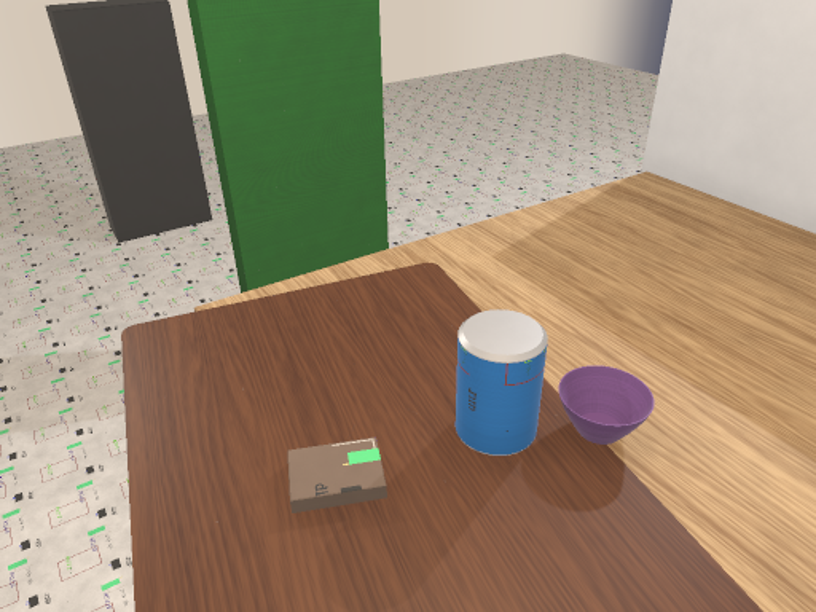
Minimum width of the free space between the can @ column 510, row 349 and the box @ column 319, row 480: 0.074 meters
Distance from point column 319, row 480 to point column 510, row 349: 0.188 meters
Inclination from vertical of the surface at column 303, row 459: 90 degrees
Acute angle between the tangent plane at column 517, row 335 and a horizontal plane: 0 degrees
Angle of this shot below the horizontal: 32 degrees
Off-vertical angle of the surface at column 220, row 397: 90 degrees
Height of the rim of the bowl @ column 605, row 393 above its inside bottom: 0.040 meters
